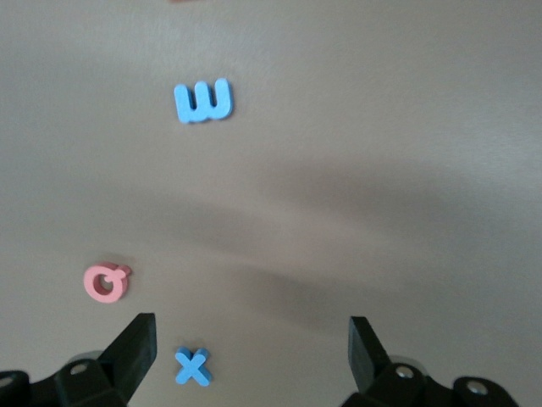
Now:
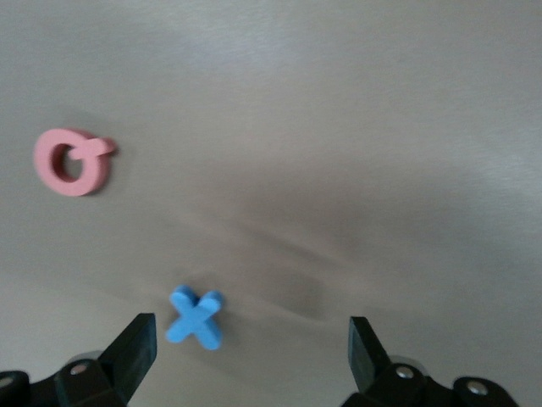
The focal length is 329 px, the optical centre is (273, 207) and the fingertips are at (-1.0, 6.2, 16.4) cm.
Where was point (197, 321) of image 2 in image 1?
[194, 369]
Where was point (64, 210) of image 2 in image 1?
[104, 310]
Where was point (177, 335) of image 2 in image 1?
[182, 379]
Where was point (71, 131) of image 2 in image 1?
[103, 266]
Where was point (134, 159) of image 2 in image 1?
[142, 275]
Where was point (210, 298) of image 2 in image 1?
[200, 353]
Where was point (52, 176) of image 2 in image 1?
[95, 293]
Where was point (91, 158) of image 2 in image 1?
[117, 280]
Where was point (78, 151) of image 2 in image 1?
[109, 277]
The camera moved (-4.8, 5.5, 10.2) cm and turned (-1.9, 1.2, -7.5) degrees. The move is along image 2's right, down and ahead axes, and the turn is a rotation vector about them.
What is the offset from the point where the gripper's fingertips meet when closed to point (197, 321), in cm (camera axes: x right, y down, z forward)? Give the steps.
In image 1: (194, 369)
Lens distortion: small
Without the rotation = (194, 369) rotated by (1.9, -1.2, 7.5) degrees = (168, 345)
Disparity in x = 168 − 197 = -29 px
Pixels from centre = 168 − 273 = -105 px
Depth = (focal length × move right − pixels from centre × move ahead) / disparity = (329 × (-4.8) − (-105) × 10.2) / (-29) = (-1579.2 − (-1071)) / (-29) = -508.2 / (-29) = 17.5 cm
Right of the camera = (x − centre x) × depth / focal length = (197 − 273) × 17.5 / 329 = -4.0 cm
Down from the camera = (y − centre y) × depth / focal length = (321 − 207) × 17.5 / 329 = 6.1 cm
Offset = (right, down, depth) − fingertips = (-4.0, 6.1, 17.5) − (-1.0, 6.2, 16.4) = (-3.0, -0.1, 1.1) cm
Between the fingers? maybe
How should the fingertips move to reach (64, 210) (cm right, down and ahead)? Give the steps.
In image 1: (104, 310)
Lens distortion: small
Without the rotation = (104, 310) rotated by (1.9, -1.2, 7.5) degrees = (85, 276)
Disparity in y = 276 − 210 = 66 px
Pixels from centre = 276 − 207 = 69 px
Depth = (focal length × move down − pixels from centre × move ahead) / disparity = (329 × 5.5 − 69 × 10.2) / 66 = (1809.5 − 703.8) / 66 = 1105.7 / 66 = 16.8 cm
Right of the camera = (x − centre x) × depth / focal length = (64 − 273) × 16.8 / 329 = -10.7 cm
Down from the camera = (y − centre y) × depth / focal length = (210 − 207) × 16.8 / 329 = 0.2 cm
Offset = (right, down, depth) − fingertips = (-10.7, 0.2, 16.8) − (-1.0, 6.2, 16.4) = (-9.7, -6.0, 0.4) cm
Between the fingers? no
